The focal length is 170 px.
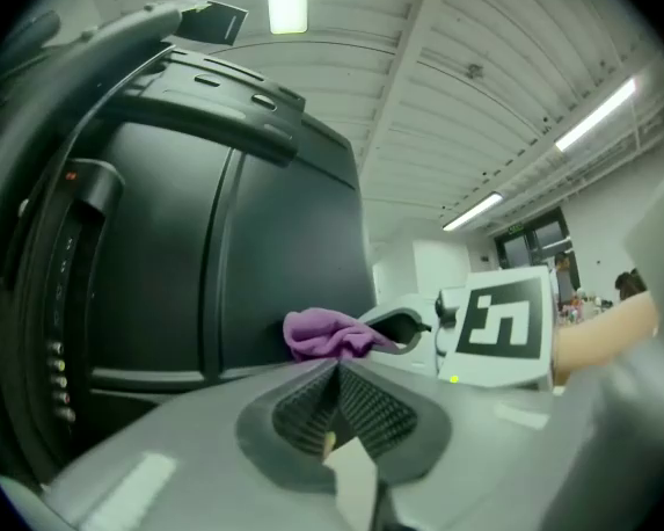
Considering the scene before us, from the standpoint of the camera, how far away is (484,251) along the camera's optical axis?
129.46 inches

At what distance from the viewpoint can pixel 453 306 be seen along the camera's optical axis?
0.132m

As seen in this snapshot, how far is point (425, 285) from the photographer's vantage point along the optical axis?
301.6 cm

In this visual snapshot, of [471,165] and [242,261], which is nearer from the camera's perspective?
[242,261]

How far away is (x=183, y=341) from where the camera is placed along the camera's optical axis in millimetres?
123

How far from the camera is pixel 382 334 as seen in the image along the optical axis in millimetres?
200

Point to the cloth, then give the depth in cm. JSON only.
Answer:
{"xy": [322, 333], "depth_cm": 18.2}

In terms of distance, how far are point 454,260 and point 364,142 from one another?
290.5 centimetres

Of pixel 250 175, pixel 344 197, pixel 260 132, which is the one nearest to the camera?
pixel 260 132

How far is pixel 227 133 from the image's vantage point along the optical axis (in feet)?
0.404

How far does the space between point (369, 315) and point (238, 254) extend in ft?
0.551

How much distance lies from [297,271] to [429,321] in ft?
0.536

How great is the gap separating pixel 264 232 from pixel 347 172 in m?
0.257

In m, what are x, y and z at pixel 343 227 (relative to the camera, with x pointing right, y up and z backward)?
(0.021, 0.067, -0.305)

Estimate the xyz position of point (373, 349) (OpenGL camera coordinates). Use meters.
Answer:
(0.044, -0.088, -0.169)

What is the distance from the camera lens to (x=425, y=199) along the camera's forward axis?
2.640 m

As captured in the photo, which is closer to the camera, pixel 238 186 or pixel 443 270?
pixel 238 186

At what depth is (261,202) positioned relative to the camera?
0.216m
